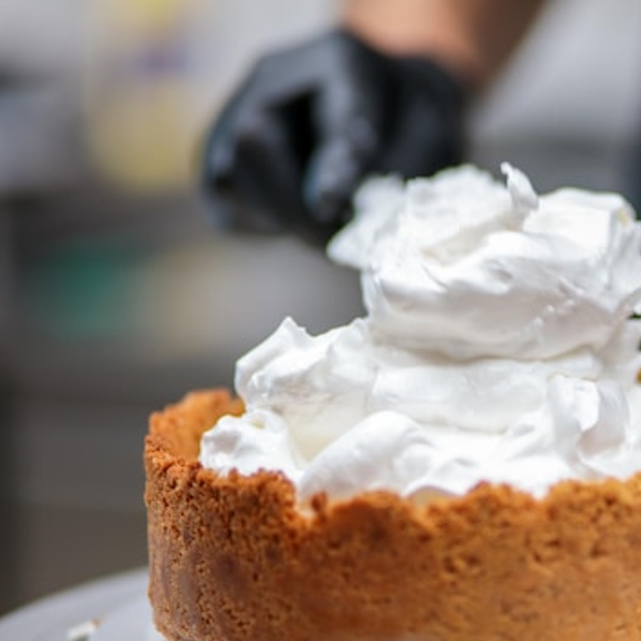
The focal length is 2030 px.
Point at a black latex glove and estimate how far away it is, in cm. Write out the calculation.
Location: (325, 135)
Edge pixels: (202, 187), (453, 80)
Size in pixels = √((453 - 202)² + (187 - 80)²) = 273 px
True size ≈ 11.6 cm
Depth = focal length × true size / size in pixels = 2030 × 11.6 / 273 = 86.3 cm
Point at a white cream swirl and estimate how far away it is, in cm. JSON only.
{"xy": [478, 351], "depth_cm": 62.5}
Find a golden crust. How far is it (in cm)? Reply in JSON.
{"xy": [473, 569], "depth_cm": 56.4}
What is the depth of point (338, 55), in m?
0.871
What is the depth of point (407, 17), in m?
1.035
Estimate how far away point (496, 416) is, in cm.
61.3
